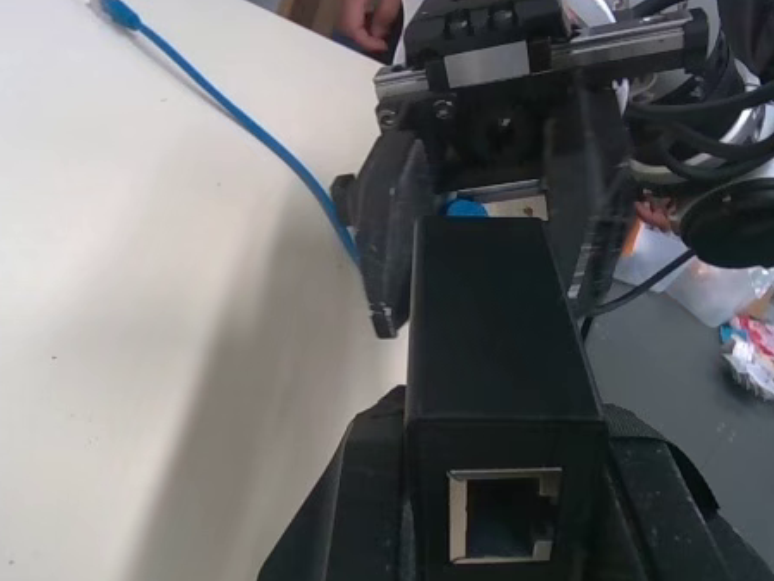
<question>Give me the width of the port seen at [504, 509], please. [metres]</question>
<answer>around 0.011 metres</answer>
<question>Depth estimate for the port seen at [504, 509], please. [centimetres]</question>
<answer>around 7.3 centimetres</answer>
